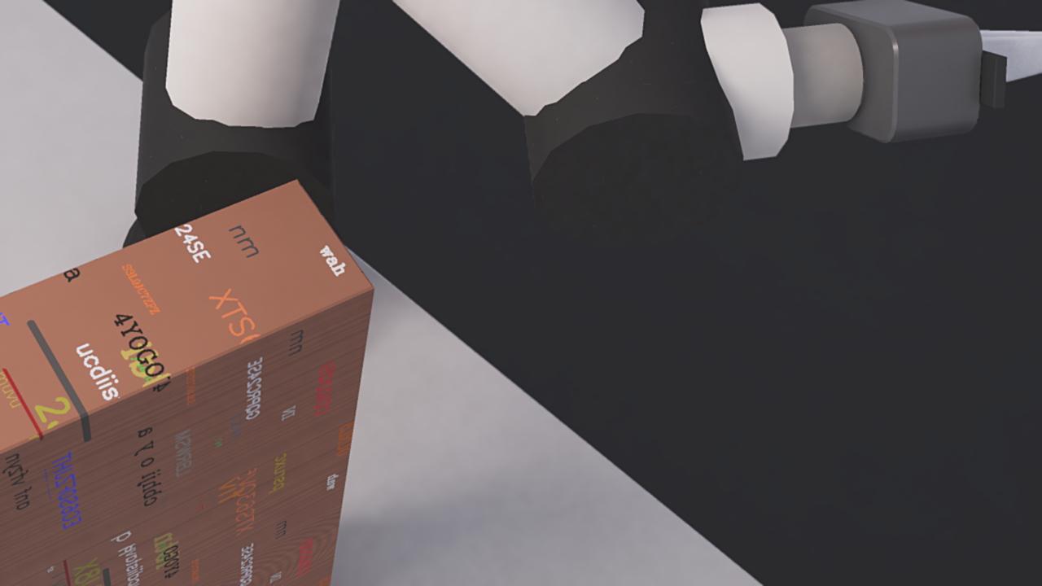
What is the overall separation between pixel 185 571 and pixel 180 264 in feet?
0.53

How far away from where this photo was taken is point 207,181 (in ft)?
2.33

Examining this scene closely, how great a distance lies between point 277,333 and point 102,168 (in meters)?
0.44

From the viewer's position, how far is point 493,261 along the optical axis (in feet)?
6.78

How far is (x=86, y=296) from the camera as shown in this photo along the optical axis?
50.9cm

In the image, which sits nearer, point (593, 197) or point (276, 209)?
point (276, 209)

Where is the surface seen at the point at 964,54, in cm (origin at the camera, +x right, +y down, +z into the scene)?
(20.4, -11.0, 69.3)

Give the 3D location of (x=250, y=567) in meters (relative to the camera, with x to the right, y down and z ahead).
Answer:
(-0.119, 0.121, 0.661)

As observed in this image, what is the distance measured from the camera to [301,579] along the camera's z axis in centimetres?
70.8

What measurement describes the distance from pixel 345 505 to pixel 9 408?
34.7cm

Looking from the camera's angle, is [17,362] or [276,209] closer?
[17,362]

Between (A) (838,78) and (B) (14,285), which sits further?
(B) (14,285)

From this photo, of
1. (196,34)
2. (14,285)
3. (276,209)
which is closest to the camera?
(276,209)

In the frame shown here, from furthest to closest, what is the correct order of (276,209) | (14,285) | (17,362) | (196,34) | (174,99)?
(14,285), (174,99), (196,34), (276,209), (17,362)

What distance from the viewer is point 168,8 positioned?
7.332ft

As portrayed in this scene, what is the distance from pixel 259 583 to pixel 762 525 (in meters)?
1.30

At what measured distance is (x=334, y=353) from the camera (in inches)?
21.73

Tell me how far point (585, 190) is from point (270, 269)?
0.19 metres

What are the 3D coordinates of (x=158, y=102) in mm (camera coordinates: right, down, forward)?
(-176, -93, 730)

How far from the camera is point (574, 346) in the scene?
79.00 inches

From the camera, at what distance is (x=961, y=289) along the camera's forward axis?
2.18 m

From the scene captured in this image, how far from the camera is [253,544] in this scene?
0.64 m

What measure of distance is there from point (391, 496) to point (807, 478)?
4.001 feet
